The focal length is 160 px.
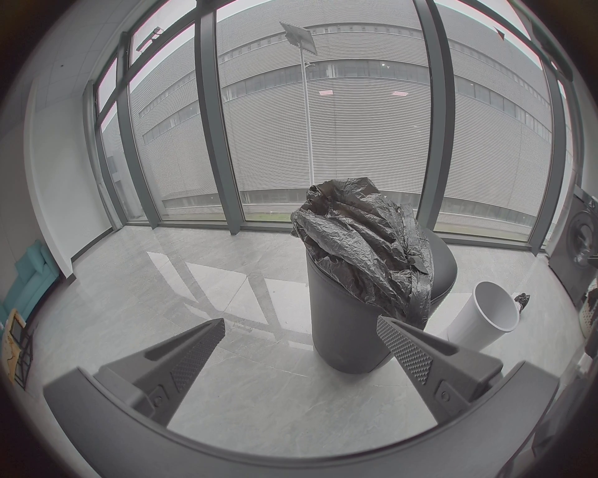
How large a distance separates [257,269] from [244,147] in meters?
0.881

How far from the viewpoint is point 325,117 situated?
82.6 centimetres

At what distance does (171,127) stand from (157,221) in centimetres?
128.7

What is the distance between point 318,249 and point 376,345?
9.41 inches

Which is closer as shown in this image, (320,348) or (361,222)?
(361,222)

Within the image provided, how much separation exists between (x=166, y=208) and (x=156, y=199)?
21.4cm

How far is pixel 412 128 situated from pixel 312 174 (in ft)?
2.305

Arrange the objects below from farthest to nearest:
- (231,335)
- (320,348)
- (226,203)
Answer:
1. (226,203)
2. (231,335)
3. (320,348)

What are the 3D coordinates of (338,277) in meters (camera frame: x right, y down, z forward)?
(0.059, 0.058, 0.240)

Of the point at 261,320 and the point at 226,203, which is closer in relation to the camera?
the point at 261,320

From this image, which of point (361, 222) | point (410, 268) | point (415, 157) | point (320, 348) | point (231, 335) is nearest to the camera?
point (410, 268)

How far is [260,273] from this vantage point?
0.916 m

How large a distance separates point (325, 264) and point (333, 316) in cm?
11.6

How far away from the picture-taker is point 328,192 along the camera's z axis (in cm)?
35.3

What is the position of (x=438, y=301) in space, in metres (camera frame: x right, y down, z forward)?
(0.229, 0.102, 0.205)

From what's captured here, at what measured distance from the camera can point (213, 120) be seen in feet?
2.917

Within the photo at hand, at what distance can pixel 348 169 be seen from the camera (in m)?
0.969

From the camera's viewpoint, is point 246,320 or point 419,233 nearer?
point 419,233

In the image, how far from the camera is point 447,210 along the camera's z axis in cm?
87.9

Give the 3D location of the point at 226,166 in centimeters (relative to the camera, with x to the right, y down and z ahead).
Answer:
(-56.2, -56.1, 110.5)

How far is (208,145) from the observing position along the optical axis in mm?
948

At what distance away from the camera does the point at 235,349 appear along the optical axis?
21.31 inches

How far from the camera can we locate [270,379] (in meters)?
0.448
